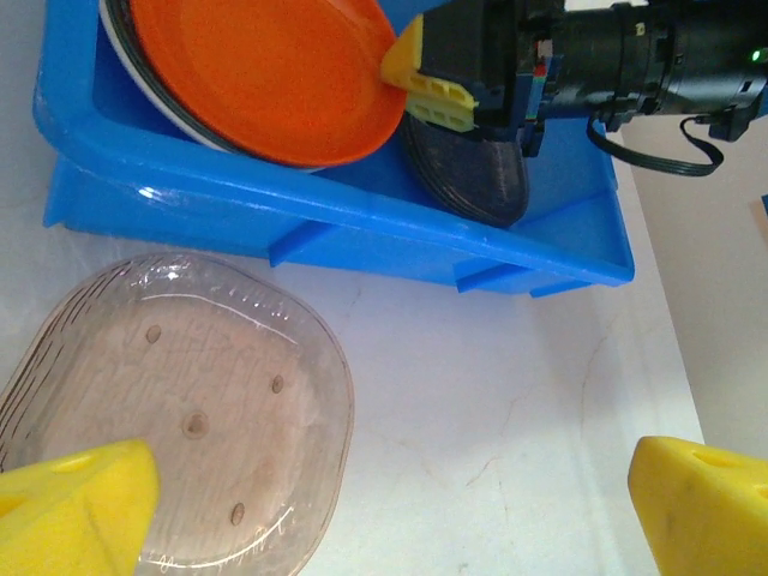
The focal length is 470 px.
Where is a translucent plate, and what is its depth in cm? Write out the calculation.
Position in the image: (177, 353)
Endpoints: (41, 331), (334, 507)
Size in pixels = sqrt((334 - 41)**2 + (507 - 331)**2) = 342 px
Actual size ~ 15.2 cm
Depth = focal length * actual size / size in pixels = 470 * 15.2 / 342 = 20.9 cm
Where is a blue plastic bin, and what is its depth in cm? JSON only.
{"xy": [132, 179], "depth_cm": 13.5}
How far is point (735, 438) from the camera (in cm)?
65.7
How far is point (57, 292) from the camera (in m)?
0.19
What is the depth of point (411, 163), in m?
0.33
